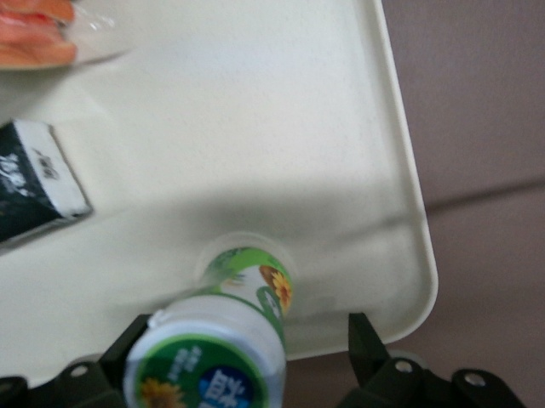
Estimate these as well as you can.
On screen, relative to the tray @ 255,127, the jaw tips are lower.
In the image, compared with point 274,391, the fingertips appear higher.
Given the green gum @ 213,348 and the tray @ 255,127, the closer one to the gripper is the green gum.
